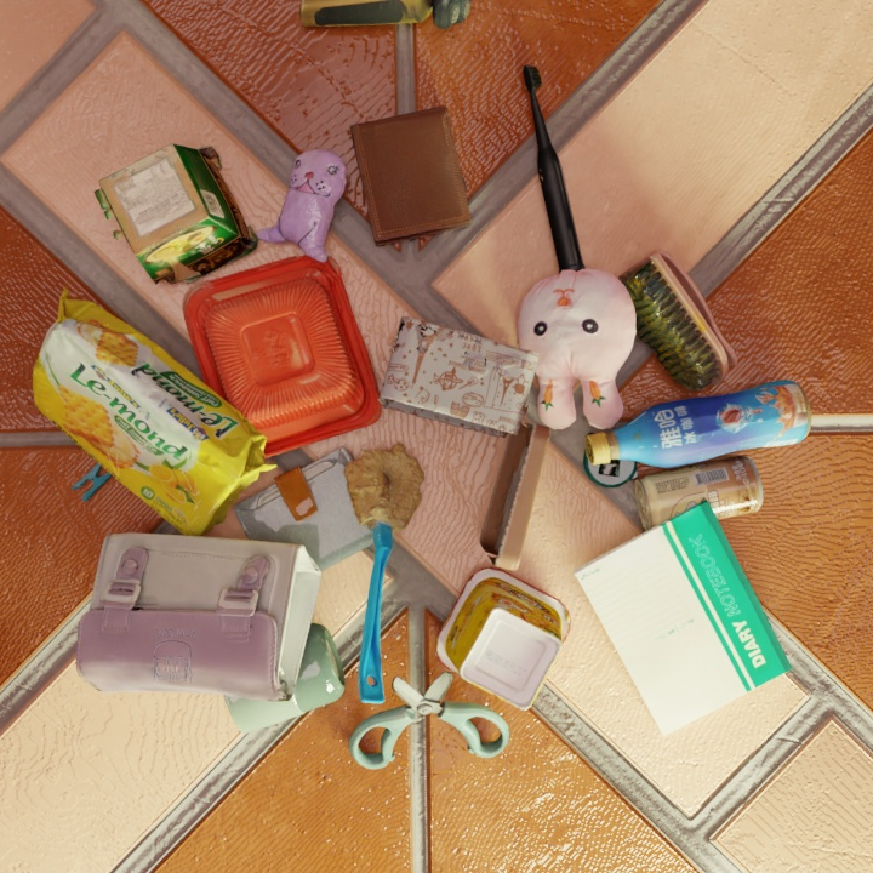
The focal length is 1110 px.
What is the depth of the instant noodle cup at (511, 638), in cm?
107.6
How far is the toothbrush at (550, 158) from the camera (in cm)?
111.1
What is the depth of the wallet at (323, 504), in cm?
111.1
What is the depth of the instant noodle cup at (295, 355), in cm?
108.3
